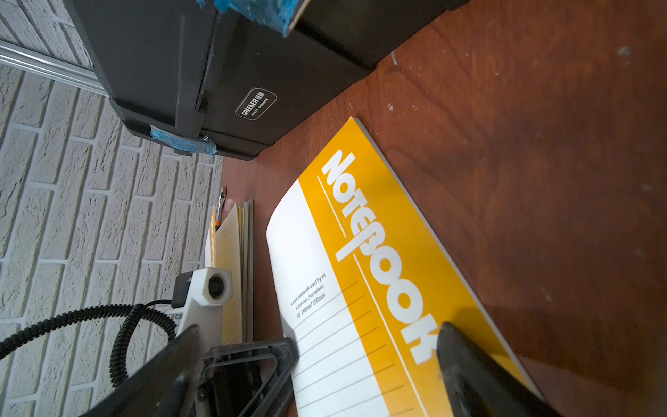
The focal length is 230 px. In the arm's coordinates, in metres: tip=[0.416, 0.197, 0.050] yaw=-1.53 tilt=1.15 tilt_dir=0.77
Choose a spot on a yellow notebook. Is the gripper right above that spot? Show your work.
Yellow notebook: pixel (371, 285)
Where the gripper would land: (393, 327)
Offset right in the image ≈ -0.013 m
Offset up in the image ≈ 0.019 m
Image right, in the arm's axes = (cos(yaw), sin(yaw)) = (cos(-1.53), sin(-1.53)) = (0.041, -0.999)
Image up, in the arm's axes = (-sin(yaw), cos(yaw)) = (0.999, 0.041)
Move = offset right × image right + offset up × image up = -0.013 × (0.041, -0.999) + 0.019 × (0.999, 0.041) = (0.018, 0.014) m
Target = tip + move = (0.416, 0.197) + (0.018, 0.014) = (0.434, 0.211) m
Length of the move = √(0.018² + 0.014²) = 0.023 m
Lined up (within 0.02 m)? 0.023 ≥ 0.02, so no
